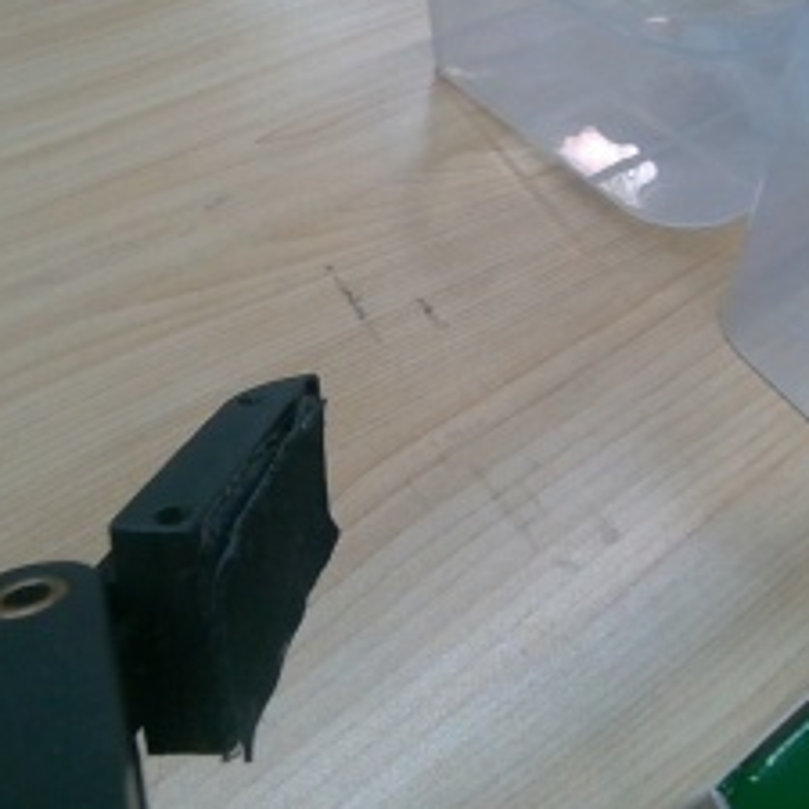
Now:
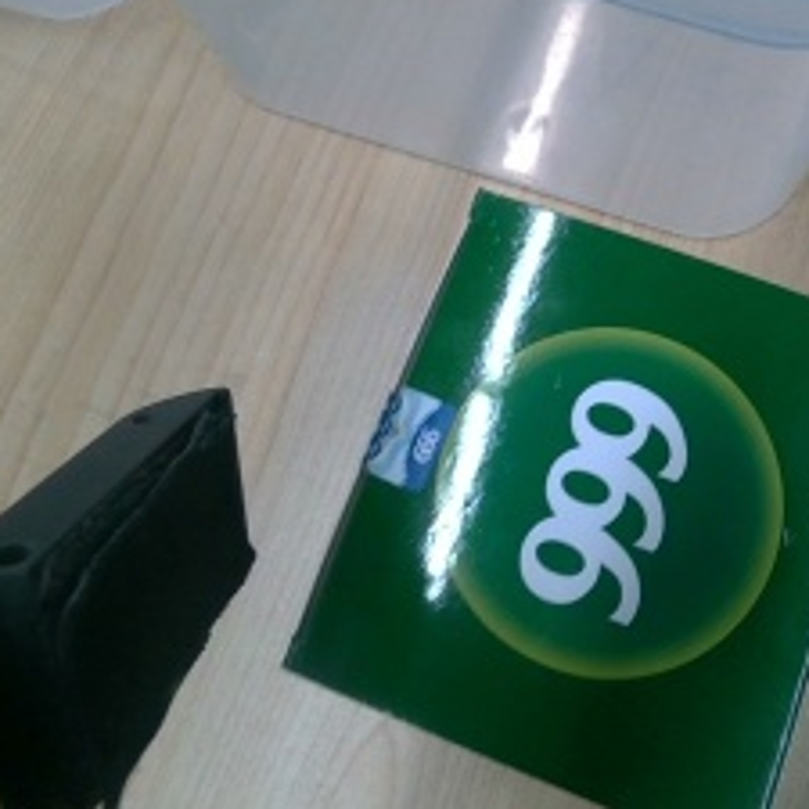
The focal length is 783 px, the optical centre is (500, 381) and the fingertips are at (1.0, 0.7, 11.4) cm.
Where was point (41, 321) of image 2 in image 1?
[483, 394]
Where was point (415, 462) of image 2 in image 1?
out of view
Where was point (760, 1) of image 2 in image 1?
out of view
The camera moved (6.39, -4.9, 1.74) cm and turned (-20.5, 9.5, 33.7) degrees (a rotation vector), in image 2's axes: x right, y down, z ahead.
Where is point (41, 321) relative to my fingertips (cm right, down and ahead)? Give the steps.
In image 1: (483, 394)
Lens distortion: small
Without the rotation = (483, 394) rotated by (20.5, -9.5, -33.7) degrees = (279, 165)
Parallax in x = 279 - 41 = 238 px
Pixels from centre = 279 - 500 = -221 px
Depth = (focal length * move right - pixels from centre * move ahead) / parallax = (783 * 6.39 - (-221) * 1.74) / 238 = (5003.37 - (-384.54)) / 238 = 5387.91 / 238 = 22.6 cm
Right of the camera: about -13.4 cm
Down from the camera: about -1.7 cm
From the fingertips = (right, down, depth) - fingertips = (-13.4, -1.7, 22.6) - (1.0, 0.7, 11.4) = (-14.4, -2.4, 11.2) cm
Would the fingertips close on that exact spot? no
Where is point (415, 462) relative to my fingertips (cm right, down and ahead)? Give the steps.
In image 1: out of view, so can't triangulate
Estimated depth: about 12.7 cm
Right of the camera = (x - centre x) * depth / focal length = (415 - 500) * 12.7 / 783 = -1.4 cm
Down from the camera = (y - centre y) * depth / focal length = (462 - 381) * 12.7 / 783 = 1.3 cm
From the fingertips = (right, down, depth) - fingertips = (-1.4, 1.3, 12.7) - (1.0, 0.7, 11.4) = (-2.4, 0.6, 1.3) cm
Would the fingertips close on that exact spot? maybe
